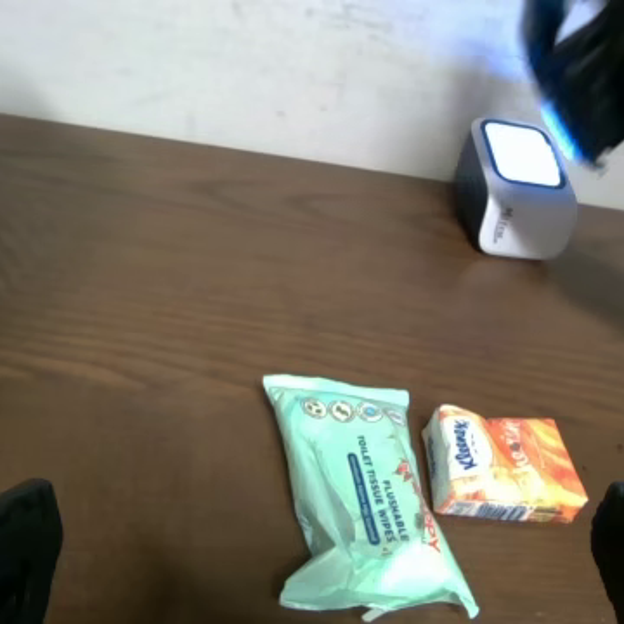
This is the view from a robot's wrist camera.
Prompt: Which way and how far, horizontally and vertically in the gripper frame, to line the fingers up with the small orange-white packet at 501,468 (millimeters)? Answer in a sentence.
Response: In the tool frame, pointing the fingers straight at the small orange-white packet at 501,468 calls for a shift of 89 mm to the right and 119 mm down.

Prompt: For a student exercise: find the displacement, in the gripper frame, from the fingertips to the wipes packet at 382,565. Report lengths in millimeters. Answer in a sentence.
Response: In gripper coordinates, the offset from the fingertips to the wipes packet at 382,565 is 25 mm to the right, 122 mm down and 90 mm forward.

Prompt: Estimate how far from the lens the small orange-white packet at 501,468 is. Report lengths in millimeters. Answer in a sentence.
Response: Relative to the camera, the small orange-white packet at 501,468 sits at a depth of 277 mm.

